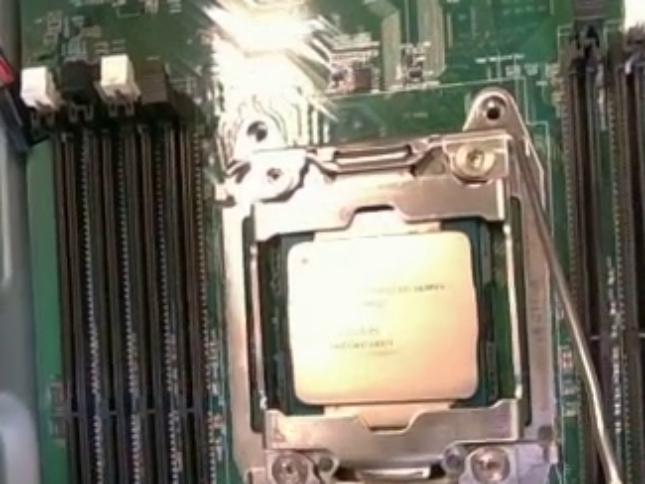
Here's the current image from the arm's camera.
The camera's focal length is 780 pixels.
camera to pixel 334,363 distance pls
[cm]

around 17.9 cm

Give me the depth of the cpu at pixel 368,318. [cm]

around 17.9 cm

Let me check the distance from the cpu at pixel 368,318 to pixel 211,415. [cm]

around 4.8 cm

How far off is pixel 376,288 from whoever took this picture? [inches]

around 7.1 in

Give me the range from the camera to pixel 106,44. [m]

around 0.206 m

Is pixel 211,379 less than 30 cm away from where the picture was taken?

yes

